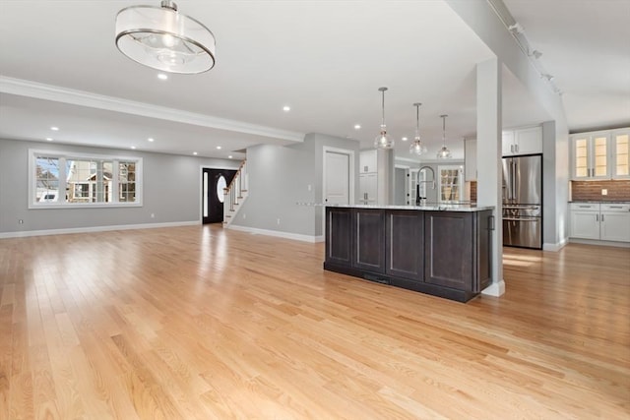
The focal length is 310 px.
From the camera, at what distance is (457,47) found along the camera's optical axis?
3.07 m

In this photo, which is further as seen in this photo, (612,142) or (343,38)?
(612,142)

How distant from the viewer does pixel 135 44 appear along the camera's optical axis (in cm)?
208

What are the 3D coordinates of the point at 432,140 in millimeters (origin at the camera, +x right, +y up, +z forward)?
(3217, 1912, 8414)

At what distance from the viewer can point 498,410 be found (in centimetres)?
154

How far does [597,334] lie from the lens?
7.86 ft

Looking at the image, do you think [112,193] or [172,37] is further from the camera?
[112,193]

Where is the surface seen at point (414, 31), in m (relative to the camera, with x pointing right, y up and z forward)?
(0.91, 1.61, 2.79)

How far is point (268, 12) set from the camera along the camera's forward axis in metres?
2.54

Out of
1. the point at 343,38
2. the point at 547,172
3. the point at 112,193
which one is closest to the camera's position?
the point at 343,38

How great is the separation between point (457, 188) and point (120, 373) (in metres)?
12.7

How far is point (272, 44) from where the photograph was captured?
308cm

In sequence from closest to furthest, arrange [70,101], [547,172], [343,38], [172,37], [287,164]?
[172,37] < [343,38] < [70,101] < [547,172] < [287,164]

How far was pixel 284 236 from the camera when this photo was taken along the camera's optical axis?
8.09 m

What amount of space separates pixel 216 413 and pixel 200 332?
100 cm

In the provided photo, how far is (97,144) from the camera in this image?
8.84 m

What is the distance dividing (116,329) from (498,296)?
3701 millimetres

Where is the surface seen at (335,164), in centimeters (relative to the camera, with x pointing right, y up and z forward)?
(52, 117, 796)

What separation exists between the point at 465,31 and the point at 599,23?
1772 mm

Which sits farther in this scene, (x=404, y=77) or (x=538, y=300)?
(x=404, y=77)

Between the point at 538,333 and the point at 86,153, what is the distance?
1111 cm

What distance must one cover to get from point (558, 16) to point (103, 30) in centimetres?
450

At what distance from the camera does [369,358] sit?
205 cm
